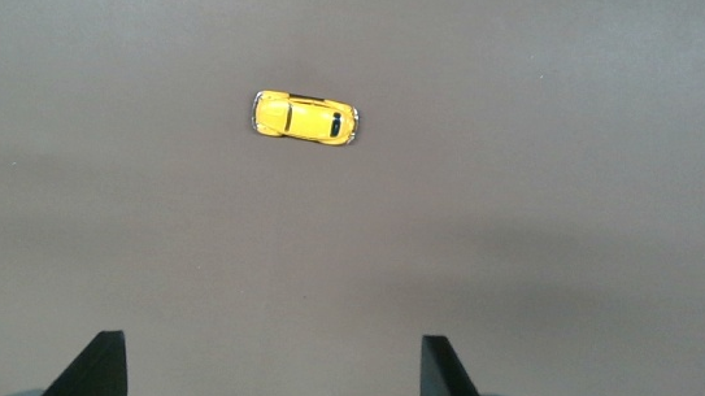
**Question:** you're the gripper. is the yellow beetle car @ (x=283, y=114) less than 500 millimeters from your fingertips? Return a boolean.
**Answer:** true

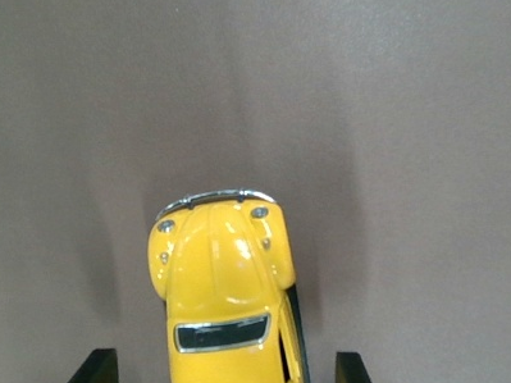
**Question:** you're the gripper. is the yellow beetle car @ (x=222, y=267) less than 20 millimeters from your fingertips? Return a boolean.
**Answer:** false

